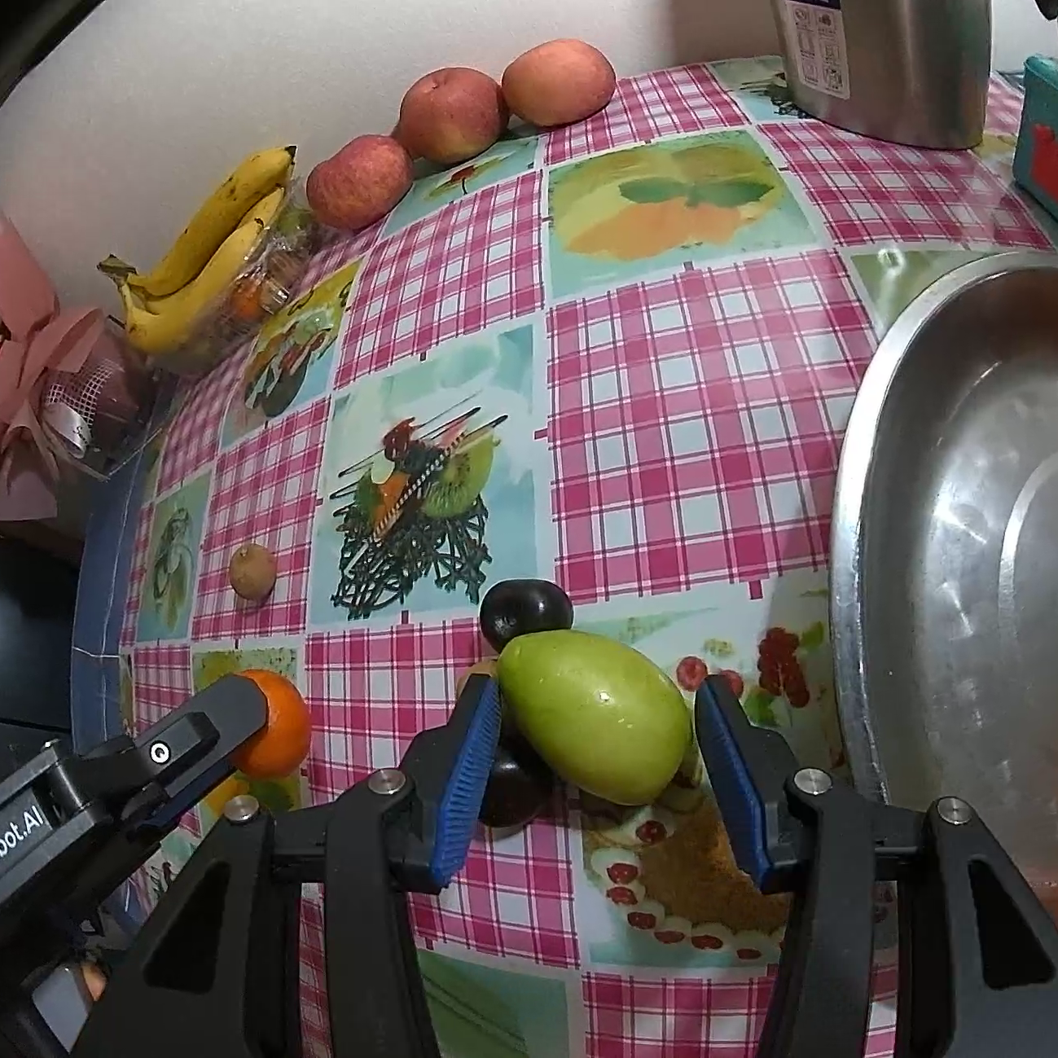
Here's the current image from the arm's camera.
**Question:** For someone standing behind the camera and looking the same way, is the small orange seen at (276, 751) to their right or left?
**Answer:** Left.

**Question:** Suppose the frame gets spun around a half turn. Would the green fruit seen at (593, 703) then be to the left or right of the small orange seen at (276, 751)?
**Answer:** Left.

